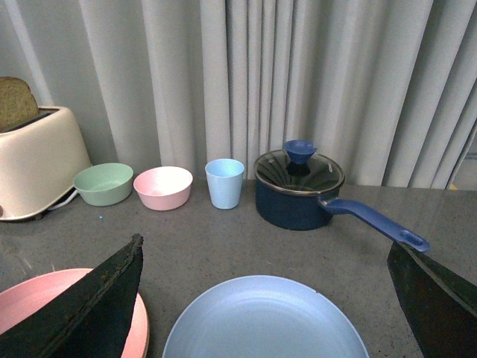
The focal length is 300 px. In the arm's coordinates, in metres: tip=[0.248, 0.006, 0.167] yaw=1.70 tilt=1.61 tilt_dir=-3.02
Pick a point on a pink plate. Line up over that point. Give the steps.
Pink plate: at (22, 300)
Going straight down, the gripper lands: below the image
Gap right in the image ≈ -0.291 m
Gap up in the image ≈ 0.186 m
Image right, in the arm's axes = (cos(yaw), sin(yaw)) = (cos(1.70), sin(1.70)) = (-0.129, 0.992)
Image up, in the arm's axes = (-sin(yaw), cos(yaw)) = (-0.992, -0.129)
Move = gap right · image right + gap up · image up = -0.291 · (-0.129, 0.992) + 0.186 · (-0.992, -0.129) = (-0.147, -0.313) m
Goal = tip + move = (0.248, 0.006) + (-0.147, -0.313) = (0.101, -0.307) m
Length of the move = √((-0.147)² + (-0.313)²) = 0.346 m
Lined up before the move (within 0.02 m)? 0.346 ≥ 0.02, so no
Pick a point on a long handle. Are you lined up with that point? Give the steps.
Long handle: at (375, 219)
Going straight down, the gripper lands: below the image
Gap right in the image ≈ 0.180 m
Gap up in the image ≈ 0.265 m
Image right, in the arm's axes = (cos(yaw), sin(yaw)) = (cos(1.70), sin(1.70)) = (-0.129, 0.992)
Image up, in the arm's axes = (-sin(yaw), cos(yaw)) = (-0.992, -0.129)
Move = gap right · image right + gap up · image up = 0.180 · (-0.129, 0.992) + 0.265 · (-0.992, -0.129) = (-0.286, 0.144) m
Goal = tip + move = (0.248, 0.006) + (-0.286, 0.144) = (-0.038, 0.150) m
Length of the move = √((-0.286)² + 0.144²) = 0.320 m
Lined up (within 0.02 m)? 0.320 ≥ 0.02, so no
